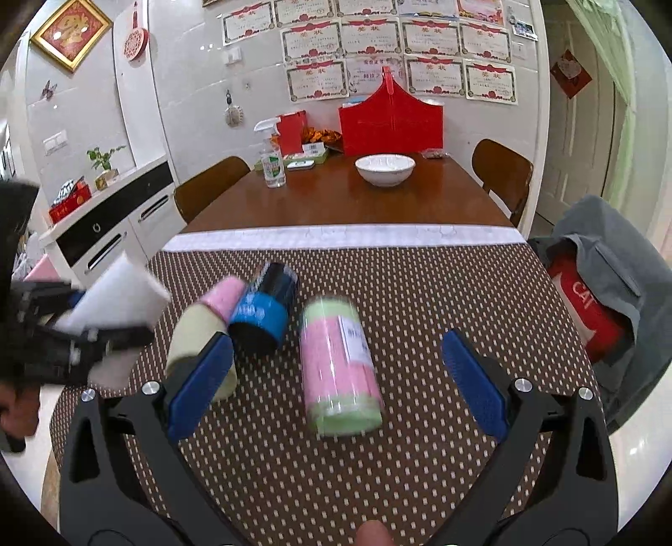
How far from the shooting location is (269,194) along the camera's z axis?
730mm

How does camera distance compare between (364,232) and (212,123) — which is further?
(212,123)

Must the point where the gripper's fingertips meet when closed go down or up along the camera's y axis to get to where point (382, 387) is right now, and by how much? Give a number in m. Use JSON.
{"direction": "down", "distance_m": 0.098}

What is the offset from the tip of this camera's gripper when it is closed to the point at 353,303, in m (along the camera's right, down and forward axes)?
(0.020, 0.023, 0.220)

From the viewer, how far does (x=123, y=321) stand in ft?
0.403

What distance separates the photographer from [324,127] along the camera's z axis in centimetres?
111.9

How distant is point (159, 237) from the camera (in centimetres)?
124.2

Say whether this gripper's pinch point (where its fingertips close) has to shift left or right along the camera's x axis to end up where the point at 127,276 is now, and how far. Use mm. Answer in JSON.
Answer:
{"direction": "left", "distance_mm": 140}

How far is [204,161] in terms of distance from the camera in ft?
4.213

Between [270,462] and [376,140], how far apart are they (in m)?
1.039

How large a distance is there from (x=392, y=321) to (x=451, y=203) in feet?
1.249

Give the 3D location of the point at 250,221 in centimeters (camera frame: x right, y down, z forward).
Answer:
(-21.1, -9.1, 59.5)

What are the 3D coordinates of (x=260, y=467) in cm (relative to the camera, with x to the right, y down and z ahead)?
(-7.5, 20.1, 18.0)

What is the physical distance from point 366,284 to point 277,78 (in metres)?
1.125

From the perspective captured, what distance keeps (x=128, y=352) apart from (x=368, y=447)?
0.707 feet

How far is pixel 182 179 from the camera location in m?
1.366

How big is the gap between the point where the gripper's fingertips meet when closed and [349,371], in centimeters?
9.2

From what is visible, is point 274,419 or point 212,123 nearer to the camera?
point 274,419

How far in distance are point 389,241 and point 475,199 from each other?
30.0 centimetres

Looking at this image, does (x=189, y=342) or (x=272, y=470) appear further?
(x=189, y=342)

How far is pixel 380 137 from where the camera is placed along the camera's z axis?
0.939 meters

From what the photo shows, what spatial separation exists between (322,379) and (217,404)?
0.147 m

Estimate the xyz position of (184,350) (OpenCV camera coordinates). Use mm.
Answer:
(-149, 89, 208)

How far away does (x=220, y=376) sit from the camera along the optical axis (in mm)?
95

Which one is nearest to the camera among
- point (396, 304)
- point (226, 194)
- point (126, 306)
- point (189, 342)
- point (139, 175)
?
point (126, 306)

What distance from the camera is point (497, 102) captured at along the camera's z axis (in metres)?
0.895

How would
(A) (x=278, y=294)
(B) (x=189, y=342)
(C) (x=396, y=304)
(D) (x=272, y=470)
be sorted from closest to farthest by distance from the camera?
1. (D) (x=272, y=470)
2. (B) (x=189, y=342)
3. (A) (x=278, y=294)
4. (C) (x=396, y=304)
